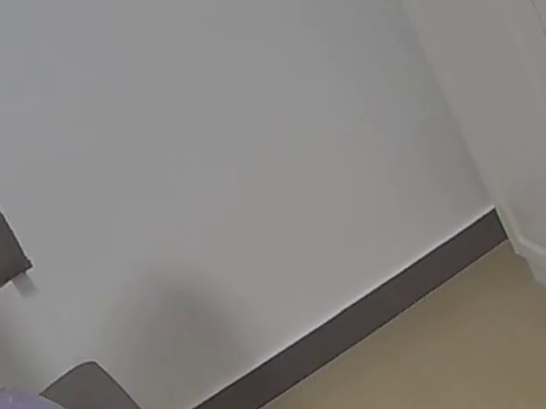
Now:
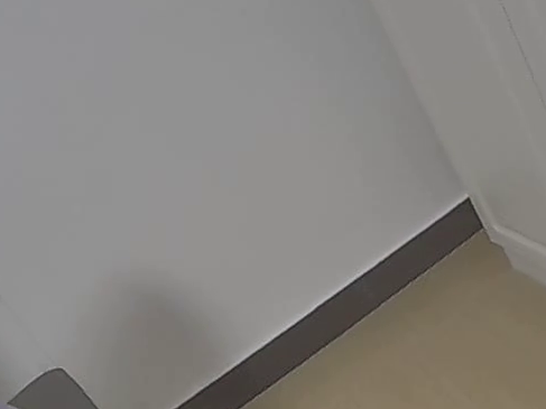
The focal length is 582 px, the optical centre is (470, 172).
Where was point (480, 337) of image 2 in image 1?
[502, 346]
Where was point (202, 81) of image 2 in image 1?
[240, 86]
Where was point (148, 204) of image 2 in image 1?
[182, 204]
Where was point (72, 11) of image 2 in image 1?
[115, 13]
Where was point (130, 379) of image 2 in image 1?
[161, 372]
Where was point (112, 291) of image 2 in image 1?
[143, 288]
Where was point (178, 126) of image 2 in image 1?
[215, 129]
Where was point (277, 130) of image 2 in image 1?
[311, 136]
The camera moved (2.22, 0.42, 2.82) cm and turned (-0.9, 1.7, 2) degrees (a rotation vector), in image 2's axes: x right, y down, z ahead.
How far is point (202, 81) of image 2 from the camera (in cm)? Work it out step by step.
In image 1: (240, 86)
Lens distortion: too large to triangulate
Estimated depth ≈ 104.8 cm
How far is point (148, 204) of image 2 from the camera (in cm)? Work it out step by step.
In image 1: (182, 204)
Lens distortion: too large to triangulate
Estimated depth ≈ 103.7 cm
